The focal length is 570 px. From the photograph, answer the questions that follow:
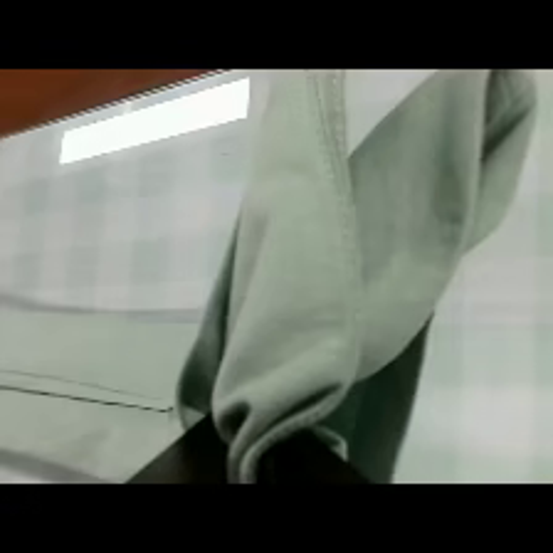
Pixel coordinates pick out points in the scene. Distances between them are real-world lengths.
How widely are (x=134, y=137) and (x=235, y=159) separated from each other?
0.117m

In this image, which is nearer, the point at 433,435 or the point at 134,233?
the point at 433,435

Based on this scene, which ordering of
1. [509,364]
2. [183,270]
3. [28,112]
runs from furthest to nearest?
[28,112] > [183,270] > [509,364]

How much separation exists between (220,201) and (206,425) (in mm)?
296

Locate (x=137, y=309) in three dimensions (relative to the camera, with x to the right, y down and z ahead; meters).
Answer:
(-0.084, 0.001, 0.465)

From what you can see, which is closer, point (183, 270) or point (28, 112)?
point (183, 270)

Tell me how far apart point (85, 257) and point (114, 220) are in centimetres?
4.4

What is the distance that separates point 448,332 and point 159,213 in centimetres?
25.3

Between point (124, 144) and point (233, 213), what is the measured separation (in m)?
0.146

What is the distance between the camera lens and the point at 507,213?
33.2 centimetres

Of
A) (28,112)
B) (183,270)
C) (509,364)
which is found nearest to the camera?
(509,364)

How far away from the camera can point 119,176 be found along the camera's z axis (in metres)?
0.505

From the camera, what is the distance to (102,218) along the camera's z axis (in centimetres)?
50.6

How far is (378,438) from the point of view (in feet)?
1.130

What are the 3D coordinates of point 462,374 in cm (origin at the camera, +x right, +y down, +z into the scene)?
(13.0, 3.8, 33.0)

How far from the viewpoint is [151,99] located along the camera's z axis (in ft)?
1.649

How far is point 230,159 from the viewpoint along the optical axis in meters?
0.442

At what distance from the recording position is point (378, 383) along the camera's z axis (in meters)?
0.347

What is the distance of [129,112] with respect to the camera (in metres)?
0.514

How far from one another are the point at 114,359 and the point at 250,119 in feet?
0.709

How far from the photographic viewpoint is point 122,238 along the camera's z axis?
1.604 ft

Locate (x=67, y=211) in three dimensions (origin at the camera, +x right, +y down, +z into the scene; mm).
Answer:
(-161, -92, 532)

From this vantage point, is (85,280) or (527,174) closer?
(527,174)
